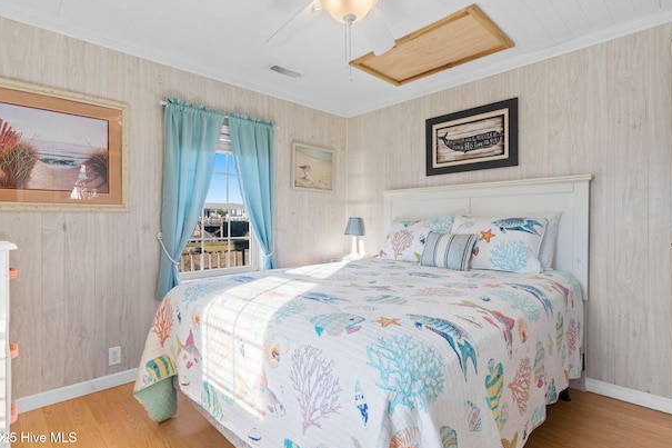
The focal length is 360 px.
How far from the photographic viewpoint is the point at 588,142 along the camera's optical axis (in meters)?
2.52

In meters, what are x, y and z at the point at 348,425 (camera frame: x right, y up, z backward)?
(0.04, -0.60, -1.06)

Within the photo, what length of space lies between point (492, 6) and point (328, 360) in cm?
225

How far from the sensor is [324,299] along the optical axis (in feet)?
5.23

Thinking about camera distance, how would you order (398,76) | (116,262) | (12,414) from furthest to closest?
(398,76) → (116,262) → (12,414)

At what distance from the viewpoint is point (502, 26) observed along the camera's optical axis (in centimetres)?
237

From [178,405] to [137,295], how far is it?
883 mm

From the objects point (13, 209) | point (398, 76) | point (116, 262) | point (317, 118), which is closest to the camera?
point (13, 209)

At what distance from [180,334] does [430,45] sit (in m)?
2.52

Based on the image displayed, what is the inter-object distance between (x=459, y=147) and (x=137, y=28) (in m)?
2.66

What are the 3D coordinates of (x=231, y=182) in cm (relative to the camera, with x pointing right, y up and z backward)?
(-97, 38, -326)

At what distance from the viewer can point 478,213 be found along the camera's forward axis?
9.91 feet

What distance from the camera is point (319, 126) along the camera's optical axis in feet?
12.8

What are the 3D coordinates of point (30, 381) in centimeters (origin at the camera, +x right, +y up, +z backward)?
(-189, -98, -218)

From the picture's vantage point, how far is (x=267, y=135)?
3.33 meters

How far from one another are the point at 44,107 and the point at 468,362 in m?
2.78

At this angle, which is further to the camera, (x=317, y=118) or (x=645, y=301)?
(x=317, y=118)

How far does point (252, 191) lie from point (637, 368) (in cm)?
310

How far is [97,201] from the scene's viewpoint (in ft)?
7.94

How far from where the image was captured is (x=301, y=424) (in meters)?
1.18

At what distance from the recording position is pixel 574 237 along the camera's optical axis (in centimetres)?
251

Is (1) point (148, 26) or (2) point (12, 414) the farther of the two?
(1) point (148, 26)

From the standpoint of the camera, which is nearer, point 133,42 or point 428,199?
point 133,42
